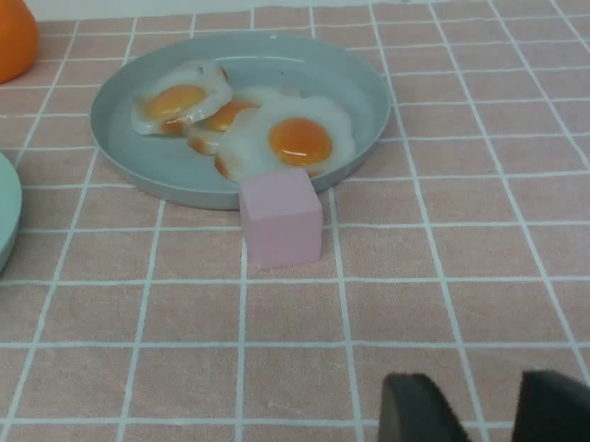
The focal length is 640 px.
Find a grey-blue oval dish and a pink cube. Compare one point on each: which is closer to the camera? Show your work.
Grey-blue oval dish: pixel (361, 78), depth ≈ 42.5 cm
Pink cube: pixel (281, 216), depth ≈ 29.9 cm
Compare the depths: 29.9 < 42.5
Answer: pink cube
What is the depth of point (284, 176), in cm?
32.0
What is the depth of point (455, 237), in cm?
32.8
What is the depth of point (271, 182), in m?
0.316
